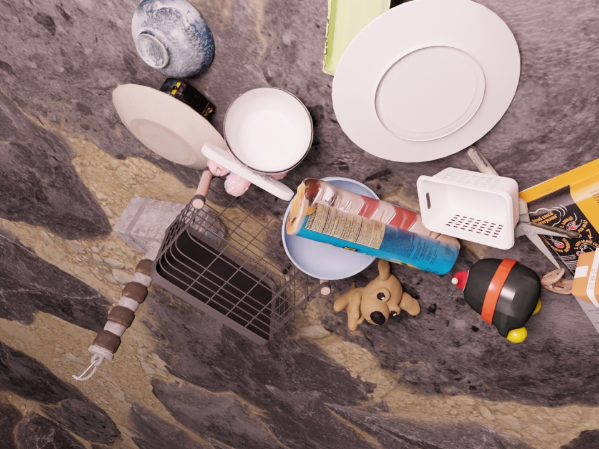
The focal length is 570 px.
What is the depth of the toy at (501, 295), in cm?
80.3
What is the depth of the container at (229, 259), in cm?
86.7
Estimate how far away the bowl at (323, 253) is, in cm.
82.9
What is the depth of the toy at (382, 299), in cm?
92.5
